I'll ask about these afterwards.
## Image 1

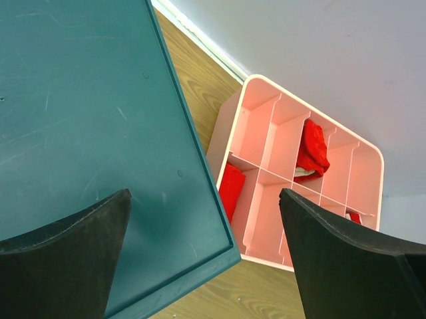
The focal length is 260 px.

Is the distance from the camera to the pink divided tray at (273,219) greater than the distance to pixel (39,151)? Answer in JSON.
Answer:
{"estimate": true}
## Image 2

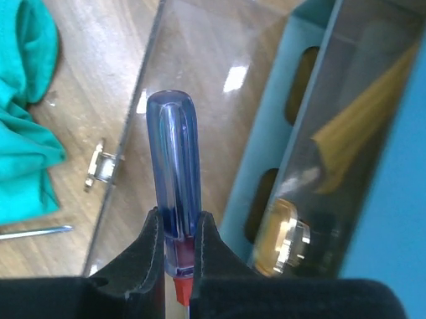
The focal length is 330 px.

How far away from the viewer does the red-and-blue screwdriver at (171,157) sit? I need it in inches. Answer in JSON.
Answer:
{"estimate_in": 4.8}
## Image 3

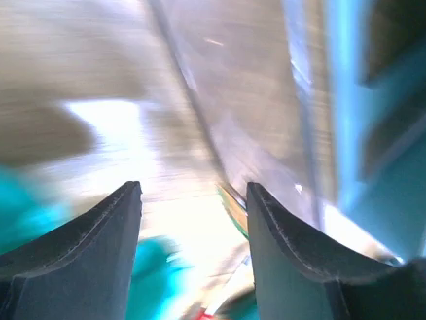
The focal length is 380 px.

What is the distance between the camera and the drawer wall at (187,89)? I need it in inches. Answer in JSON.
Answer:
{"estimate_in": 6.7}
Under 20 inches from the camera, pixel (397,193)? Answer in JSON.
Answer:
{"estimate": true}
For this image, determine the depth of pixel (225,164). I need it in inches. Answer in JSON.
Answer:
{"estimate_in": 8.4}
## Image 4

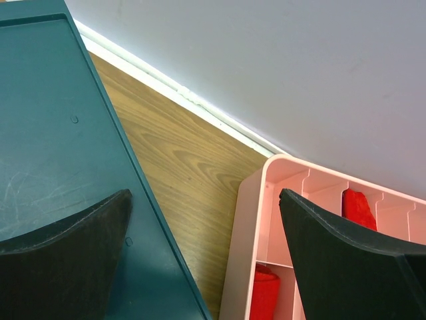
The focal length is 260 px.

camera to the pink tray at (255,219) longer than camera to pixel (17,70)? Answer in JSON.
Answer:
{"estimate": true}
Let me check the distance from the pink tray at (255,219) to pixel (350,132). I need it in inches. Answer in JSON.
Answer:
{"estimate_in": 6.6}
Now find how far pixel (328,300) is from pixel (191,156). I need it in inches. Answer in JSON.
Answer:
{"estimate_in": 10.7}
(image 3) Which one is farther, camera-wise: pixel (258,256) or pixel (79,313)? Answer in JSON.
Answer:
{"estimate": "pixel (258,256)"}
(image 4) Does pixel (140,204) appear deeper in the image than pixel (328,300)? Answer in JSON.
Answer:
{"estimate": true}
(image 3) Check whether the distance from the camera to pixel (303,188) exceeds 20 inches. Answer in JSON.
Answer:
{"estimate": false}
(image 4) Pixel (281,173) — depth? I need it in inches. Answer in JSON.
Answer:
{"estimate_in": 13.0}
